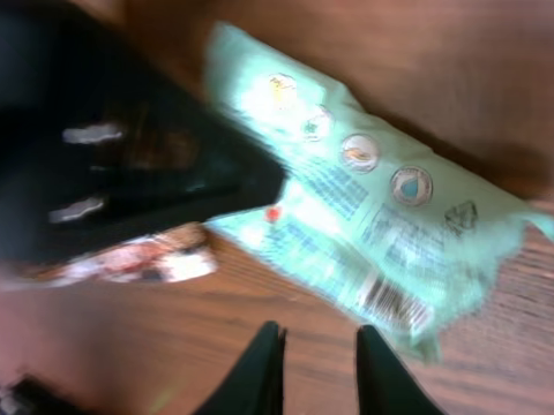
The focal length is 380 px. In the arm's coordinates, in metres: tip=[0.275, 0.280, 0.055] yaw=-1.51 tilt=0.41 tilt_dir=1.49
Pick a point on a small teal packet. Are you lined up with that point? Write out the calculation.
Small teal packet: at (388, 229)
Spot straight below the gripper: (377, 266)
Error right in the image ~ 0.003 m
Error up in the image ~ 0.014 m
Image right, in the arm's axes = (cos(yaw), sin(yaw)) = (cos(-1.51), sin(-1.51)) = (0.061, -0.998)
Image up, in the arm's axes = (-sin(yaw), cos(yaw)) = (0.998, 0.061)
Move = error right * image right + error up * image up = 0.003 * (0.061, -0.998) + 0.014 * (0.998, 0.061) = (0.014, -0.002) m
Target = tip + move = (0.275, 0.280) + (0.014, -0.002) = (0.289, 0.278) m
Length of the move = sqrt(0.014**2 + (-0.002)**2) = 0.014 m
Lined up (within 0.02 m)? 0.014 < 0.02, so yes
